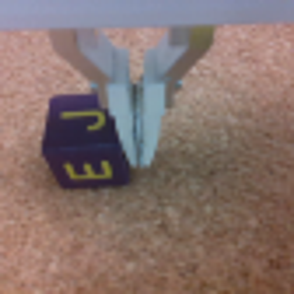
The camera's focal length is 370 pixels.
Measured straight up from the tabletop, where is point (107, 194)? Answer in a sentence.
It's 0.0cm up.
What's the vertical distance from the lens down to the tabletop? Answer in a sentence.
It's 16.5cm up.
